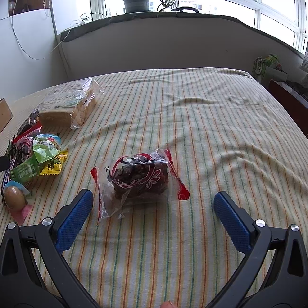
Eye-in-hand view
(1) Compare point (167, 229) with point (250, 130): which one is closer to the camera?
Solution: Point (167, 229)
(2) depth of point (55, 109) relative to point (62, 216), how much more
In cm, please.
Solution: 10.1 centimetres
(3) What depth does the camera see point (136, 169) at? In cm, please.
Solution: 9.6 centimetres
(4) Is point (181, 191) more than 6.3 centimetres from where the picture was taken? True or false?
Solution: True
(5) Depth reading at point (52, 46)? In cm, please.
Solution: 46.3 centimetres
